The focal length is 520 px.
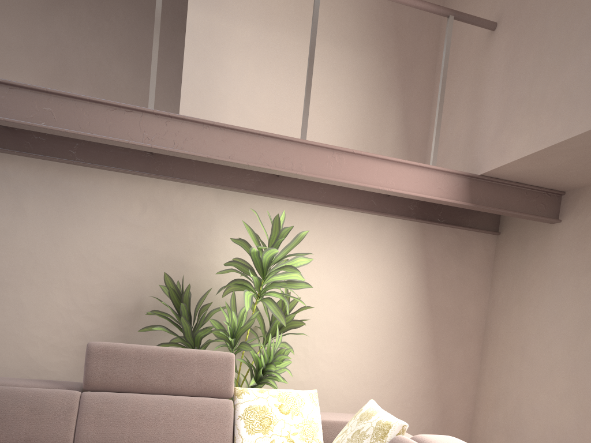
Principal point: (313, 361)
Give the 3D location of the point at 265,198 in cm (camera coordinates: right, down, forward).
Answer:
(-34, -118, 380)

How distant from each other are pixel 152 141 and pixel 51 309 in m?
1.36

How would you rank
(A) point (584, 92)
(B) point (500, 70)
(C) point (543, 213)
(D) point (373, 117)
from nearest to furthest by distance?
(A) point (584, 92) → (B) point (500, 70) → (C) point (543, 213) → (D) point (373, 117)

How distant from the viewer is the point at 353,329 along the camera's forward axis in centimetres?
409

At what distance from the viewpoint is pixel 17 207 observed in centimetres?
338

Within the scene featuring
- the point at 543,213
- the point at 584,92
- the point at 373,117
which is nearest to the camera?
the point at 584,92

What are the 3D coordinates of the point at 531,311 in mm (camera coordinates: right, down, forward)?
(1609, -365, 3861)

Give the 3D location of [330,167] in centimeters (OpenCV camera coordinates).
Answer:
(10, -118, 318)

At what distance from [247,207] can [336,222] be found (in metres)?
0.68

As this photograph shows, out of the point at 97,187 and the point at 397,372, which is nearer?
the point at 97,187

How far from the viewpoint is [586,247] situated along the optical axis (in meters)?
3.40

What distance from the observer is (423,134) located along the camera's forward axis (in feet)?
13.7

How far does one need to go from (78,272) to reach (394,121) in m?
2.63

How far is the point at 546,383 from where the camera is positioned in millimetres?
3655

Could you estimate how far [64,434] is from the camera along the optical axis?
2.58m

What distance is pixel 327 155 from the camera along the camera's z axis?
3174 mm

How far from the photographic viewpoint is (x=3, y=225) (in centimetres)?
337

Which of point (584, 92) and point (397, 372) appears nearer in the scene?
point (584, 92)

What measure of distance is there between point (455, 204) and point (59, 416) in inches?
106

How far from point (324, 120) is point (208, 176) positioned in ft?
3.32

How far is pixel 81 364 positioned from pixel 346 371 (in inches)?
75.6

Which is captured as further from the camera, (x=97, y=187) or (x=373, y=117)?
(x=373, y=117)

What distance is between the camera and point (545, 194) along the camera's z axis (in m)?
3.61
